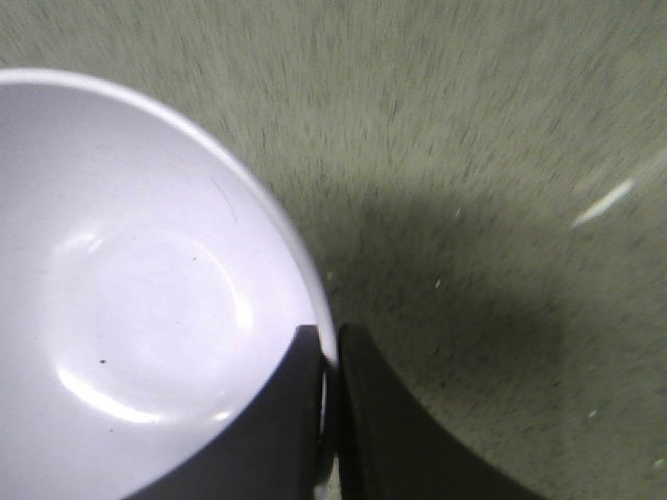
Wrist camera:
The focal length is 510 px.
The estimated depth of the spot at x=131, y=153 from the camera is 15.0 cm.
The spot at x=125, y=211 appears at a camera distance of 16.4 cm.
Seen from the camera, the spot at x=103, y=215 lies at a depth of 16.5 cm.
From the spot at x=131, y=153 to the spot at x=124, y=311 it is 5.4 cm.
Out of the spot at x=124, y=311 and the spot at x=578, y=411, the one further from the camera is the spot at x=578, y=411.
The actual distance between the spot at x=103, y=215 and the spot at x=578, y=411 is close to 30.6 cm.
Between the spot at x=192, y=102 and the spot at x=319, y=142, the distance is 10.2 cm.
